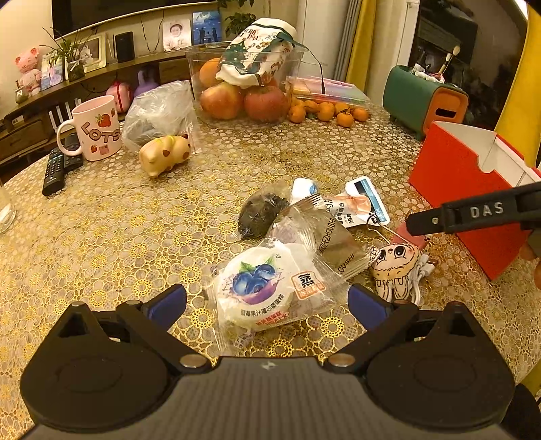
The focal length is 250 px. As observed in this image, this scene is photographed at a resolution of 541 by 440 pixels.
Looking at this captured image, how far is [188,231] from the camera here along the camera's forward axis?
26.1 centimetres

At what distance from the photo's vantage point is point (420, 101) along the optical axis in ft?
1.350

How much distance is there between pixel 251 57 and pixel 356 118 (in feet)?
0.875

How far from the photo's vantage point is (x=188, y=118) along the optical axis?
0.377 meters

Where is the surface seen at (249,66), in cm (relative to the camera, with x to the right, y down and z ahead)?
(-3.1, -27.3, 37.5)

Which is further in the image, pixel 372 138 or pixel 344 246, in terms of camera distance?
pixel 372 138

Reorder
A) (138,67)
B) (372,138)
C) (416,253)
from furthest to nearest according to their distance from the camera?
(138,67), (372,138), (416,253)

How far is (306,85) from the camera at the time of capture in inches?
20.05

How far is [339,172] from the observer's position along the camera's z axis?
354 millimetres

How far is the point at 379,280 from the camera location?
0.214 meters

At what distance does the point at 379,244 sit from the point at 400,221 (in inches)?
2.26

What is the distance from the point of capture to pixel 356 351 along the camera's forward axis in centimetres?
6.3

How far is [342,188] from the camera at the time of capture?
327 mm

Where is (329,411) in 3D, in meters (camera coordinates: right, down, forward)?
(0.013, 0.039, 0.042)

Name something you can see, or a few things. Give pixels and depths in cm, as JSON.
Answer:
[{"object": "counter", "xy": [135, 237], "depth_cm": 25.1}, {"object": "blueberry cake packet", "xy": [267, 291], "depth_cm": 16.4}]

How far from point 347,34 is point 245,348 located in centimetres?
171.2

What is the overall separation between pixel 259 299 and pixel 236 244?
9.8cm

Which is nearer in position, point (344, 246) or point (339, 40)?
point (344, 246)
